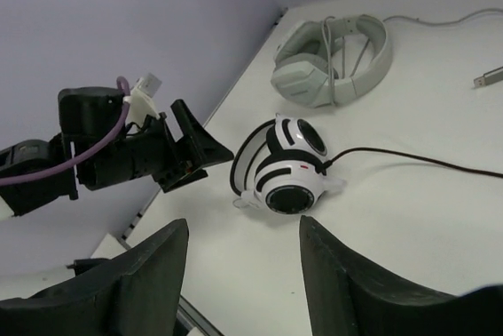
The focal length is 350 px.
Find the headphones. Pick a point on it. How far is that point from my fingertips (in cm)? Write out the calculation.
Where the fingertips would meet: pixel (243, 226), depth ≈ 14.9 cm
Headphones: pixel (305, 79), depth ≈ 56.0 cm
Ahead = object depth − fingertip depth = 56.0 − 14.9 = 41.1 cm
Right of the fingertips ≈ 8.5 cm
Down from the fingertips ≈ -18.0 cm
Straight-line distance = √(ahead² + right² + down²) = √(41.1² + 8.5² + (-18.0)²) = 45.7 cm
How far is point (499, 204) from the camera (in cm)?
37.1
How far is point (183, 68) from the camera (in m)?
0.818
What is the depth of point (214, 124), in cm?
79.3
